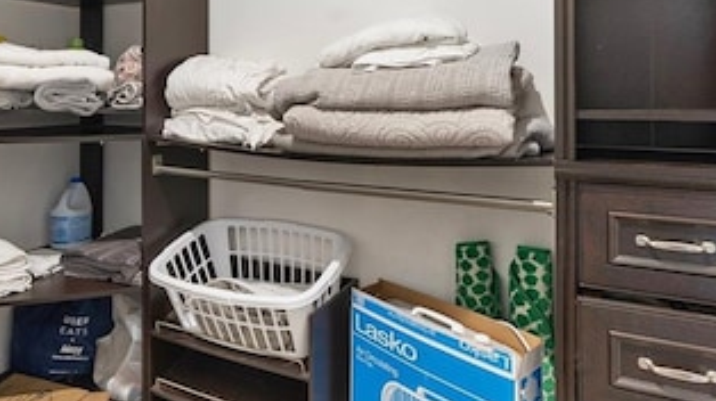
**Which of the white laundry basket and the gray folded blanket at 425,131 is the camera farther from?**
the white laundry basket

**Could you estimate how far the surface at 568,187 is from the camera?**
4.6 ft

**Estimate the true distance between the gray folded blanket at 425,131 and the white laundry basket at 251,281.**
2.9 ft

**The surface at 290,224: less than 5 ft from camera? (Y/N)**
N

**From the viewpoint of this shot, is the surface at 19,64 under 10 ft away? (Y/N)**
Y

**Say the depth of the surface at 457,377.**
5.1 ft

